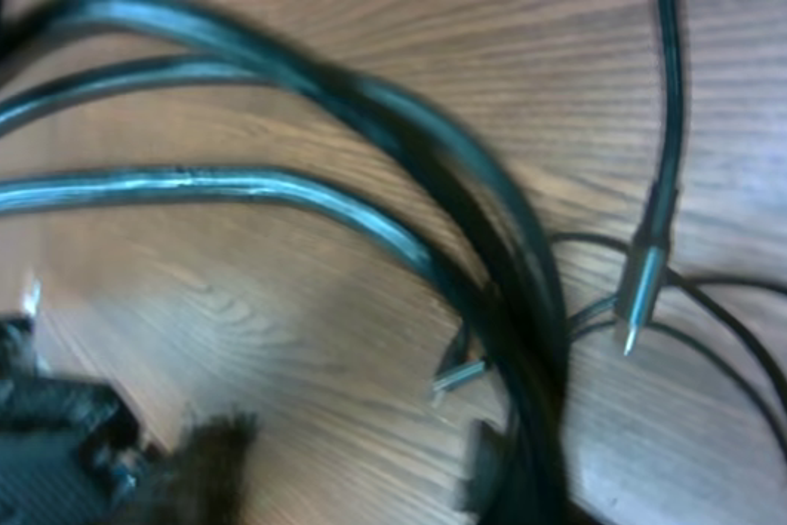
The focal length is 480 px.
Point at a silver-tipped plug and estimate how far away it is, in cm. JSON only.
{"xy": [645, 267], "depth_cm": 22.6}
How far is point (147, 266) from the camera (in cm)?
54.1
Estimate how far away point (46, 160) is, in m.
0.751
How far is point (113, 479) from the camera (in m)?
0.084
